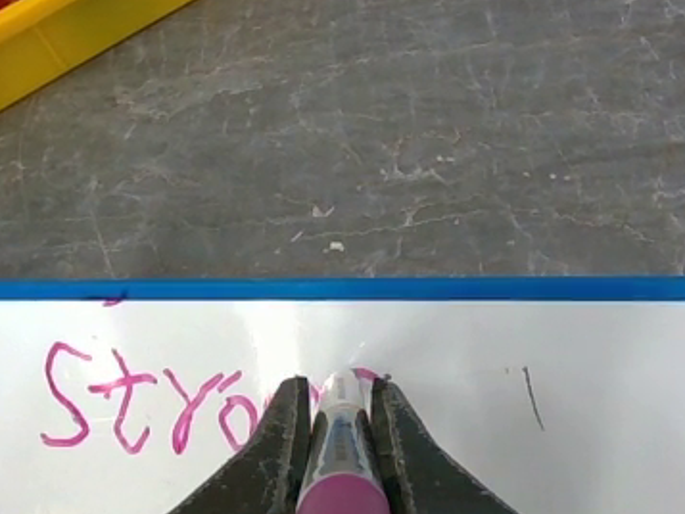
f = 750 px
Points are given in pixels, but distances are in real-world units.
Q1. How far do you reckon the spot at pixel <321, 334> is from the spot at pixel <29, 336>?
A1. 3.7 inches

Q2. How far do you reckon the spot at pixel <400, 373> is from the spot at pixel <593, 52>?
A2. 11.5 inches

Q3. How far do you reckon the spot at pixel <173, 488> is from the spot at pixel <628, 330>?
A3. 5.5 inches

